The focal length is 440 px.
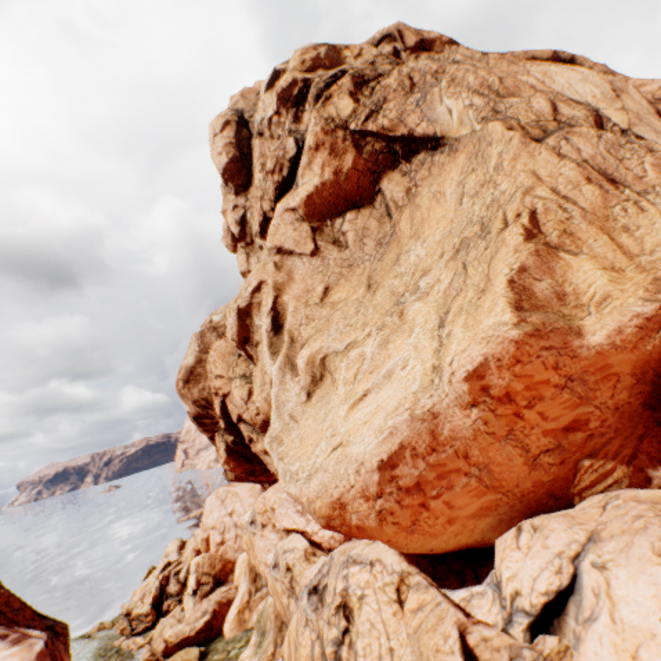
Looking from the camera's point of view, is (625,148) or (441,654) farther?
(625,148)

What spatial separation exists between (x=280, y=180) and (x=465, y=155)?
8103 millimetres

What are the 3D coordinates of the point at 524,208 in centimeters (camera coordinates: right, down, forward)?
(577, -359, 1301)

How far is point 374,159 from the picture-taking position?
18.8 meters

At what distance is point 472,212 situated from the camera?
14.5 metres

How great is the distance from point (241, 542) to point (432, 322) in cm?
4167

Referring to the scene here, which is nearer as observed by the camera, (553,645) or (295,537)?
(553,645)

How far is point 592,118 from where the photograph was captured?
17314 millimetres

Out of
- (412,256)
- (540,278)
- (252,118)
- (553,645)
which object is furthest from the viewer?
(252,118)

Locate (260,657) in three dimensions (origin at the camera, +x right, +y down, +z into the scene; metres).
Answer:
(-4.39, 20.73, 26.98)

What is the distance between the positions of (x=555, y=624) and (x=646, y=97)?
22562mm

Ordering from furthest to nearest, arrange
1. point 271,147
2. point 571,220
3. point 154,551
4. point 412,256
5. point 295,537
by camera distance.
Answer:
point 154,551 > point 295,537 > point 271,147 > point 412,256 > point 571,220

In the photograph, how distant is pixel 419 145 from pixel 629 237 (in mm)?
9333

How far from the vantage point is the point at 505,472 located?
11006 millimetres

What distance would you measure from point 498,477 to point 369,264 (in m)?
9.16

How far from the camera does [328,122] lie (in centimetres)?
1898

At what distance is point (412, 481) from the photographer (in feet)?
35.1

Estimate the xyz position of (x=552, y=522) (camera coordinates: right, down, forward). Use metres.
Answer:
(5.34, 4.61, 10.00)

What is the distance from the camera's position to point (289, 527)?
24.4m

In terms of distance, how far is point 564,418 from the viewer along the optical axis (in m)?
10.9

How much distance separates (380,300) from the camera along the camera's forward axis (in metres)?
14.8

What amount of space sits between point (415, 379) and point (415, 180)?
9.91 metres

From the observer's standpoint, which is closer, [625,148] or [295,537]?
[625,148]
